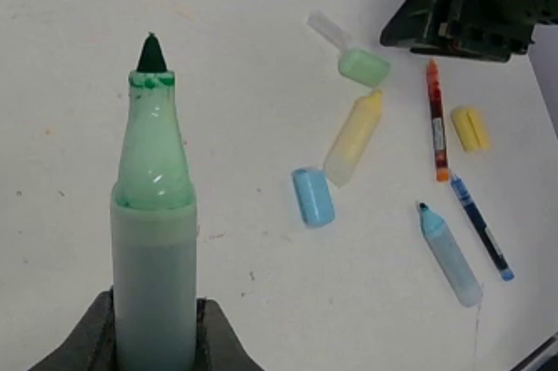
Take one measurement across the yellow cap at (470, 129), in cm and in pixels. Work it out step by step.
Real span ≈ 4.4 cm
Opposite edges: (462, 107), (479, 150)
Apparent span = √((479 - 462)² + (150 - 107)²) = 46 px
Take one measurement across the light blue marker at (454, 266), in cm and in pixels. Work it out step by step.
Real span ≈ 10.5 cm
Opposite edges: (420, 203), (475, 304)
Apparent span = √((475 - 420)² + (304 - 203)²) = 115 px
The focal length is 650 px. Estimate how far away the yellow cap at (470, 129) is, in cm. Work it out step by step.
Distance = focal length · real span / apparent span = 650 · 4.4 / 46 = 62.2 cm
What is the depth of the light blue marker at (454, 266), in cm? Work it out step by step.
Distance = focal length · real span / apparent span = 650 · 10.5 / 115 = 59.3 cm
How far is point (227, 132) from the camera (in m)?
0.47
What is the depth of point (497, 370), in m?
0.59
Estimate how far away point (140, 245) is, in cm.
10.3
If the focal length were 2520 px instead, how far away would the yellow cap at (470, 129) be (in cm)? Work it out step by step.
Distance = focal length · real span / apparent span = 2520 · 4.4 / 46 = 241.0 cm
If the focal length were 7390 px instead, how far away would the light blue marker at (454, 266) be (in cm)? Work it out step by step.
Distance = focal length · real span / apparent span = 7390 · 10.5 / 115 = 674.7 cm
